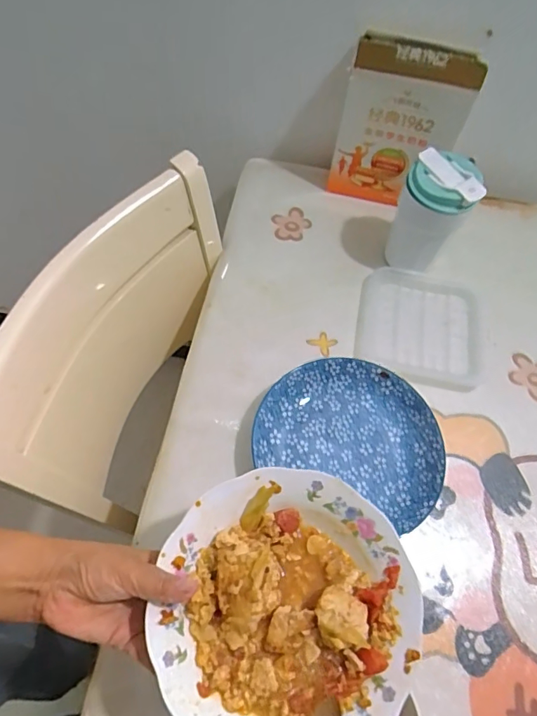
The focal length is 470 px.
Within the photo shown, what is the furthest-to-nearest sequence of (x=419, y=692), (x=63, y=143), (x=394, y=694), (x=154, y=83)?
(x=63, y=143)
(x=154, y=83)
(x=419, y=692)
(x=394, y=694)

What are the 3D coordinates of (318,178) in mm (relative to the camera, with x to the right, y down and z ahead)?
(77, -277, 726)

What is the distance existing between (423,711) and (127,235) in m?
0.560

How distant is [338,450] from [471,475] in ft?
0.492

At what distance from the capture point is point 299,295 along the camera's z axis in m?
0.630

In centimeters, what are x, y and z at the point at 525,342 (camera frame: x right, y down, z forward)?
(33.1, -2.0, 60.7)

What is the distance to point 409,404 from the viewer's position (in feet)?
1.748

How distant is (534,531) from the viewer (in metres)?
0.498

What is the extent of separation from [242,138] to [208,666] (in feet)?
2.294

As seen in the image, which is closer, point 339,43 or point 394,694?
point 394,694

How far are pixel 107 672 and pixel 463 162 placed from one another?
82.7 centimetres

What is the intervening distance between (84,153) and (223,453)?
486 millimetres

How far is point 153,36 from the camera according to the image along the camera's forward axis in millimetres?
450

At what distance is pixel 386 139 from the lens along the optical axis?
24.76 inches

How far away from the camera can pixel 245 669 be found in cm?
33.9

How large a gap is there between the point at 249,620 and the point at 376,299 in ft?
1.379

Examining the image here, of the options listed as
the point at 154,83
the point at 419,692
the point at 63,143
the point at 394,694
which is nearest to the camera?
the point at 394,694

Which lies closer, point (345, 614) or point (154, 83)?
point (345, 614)

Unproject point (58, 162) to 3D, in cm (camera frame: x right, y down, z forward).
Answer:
(-31.1, -28.8, 69.7)

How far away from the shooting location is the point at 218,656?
342 millimetres

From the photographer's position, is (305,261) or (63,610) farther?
(305,261)

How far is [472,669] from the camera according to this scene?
17.25 inches

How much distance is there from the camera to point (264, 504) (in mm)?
379
